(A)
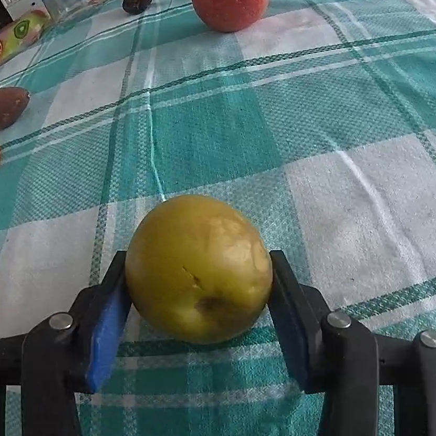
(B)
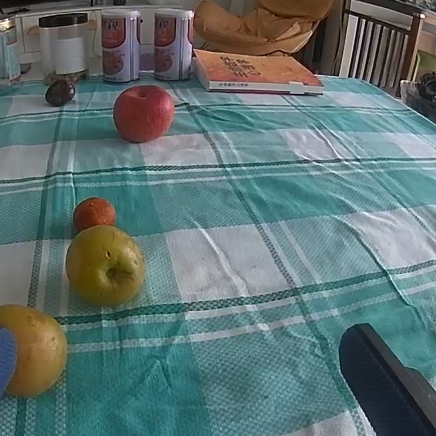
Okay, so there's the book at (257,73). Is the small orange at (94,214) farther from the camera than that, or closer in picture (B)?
Closer

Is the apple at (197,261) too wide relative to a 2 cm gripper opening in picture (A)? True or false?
True

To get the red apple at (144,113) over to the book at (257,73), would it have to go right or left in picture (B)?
Right

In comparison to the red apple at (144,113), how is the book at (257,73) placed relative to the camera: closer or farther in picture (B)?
Farther

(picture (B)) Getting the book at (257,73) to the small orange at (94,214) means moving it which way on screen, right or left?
Left

